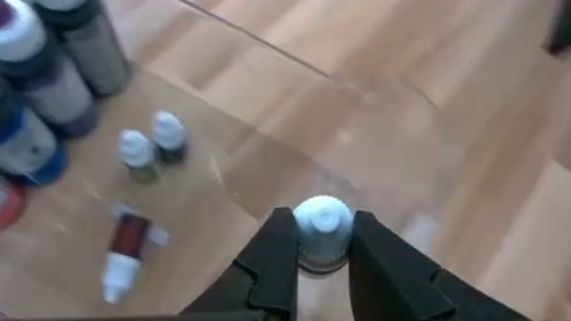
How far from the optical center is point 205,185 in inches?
11.16

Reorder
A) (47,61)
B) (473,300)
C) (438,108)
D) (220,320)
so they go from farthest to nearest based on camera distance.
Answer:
(438,108)
(47,61)
(473,300)
(220,320)

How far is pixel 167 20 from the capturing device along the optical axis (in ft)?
1.080

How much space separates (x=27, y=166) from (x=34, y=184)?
2.7 cm

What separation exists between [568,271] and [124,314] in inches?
11.09

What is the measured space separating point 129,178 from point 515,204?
25.9cm

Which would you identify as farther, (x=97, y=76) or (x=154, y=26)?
(x=154, y=26)

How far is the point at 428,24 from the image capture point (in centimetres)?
34.8

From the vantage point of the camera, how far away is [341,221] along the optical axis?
0.318 feet

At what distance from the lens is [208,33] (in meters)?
0.328

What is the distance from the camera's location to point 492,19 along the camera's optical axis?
0.356 m

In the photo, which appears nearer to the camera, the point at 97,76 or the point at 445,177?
the point at 97,76

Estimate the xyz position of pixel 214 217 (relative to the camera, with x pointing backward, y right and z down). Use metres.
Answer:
(-0.276, -0.044, 0.036)

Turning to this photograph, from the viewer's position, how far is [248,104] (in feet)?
1.011

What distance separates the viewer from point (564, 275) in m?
0.281

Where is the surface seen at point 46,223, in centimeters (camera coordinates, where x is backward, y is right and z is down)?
(-26.5, -14.4, 3.8)

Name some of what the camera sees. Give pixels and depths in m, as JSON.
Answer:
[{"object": "small white-capped food coloring bottle", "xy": [323, 234], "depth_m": 0.095}]

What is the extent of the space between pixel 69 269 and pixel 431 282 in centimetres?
24.3
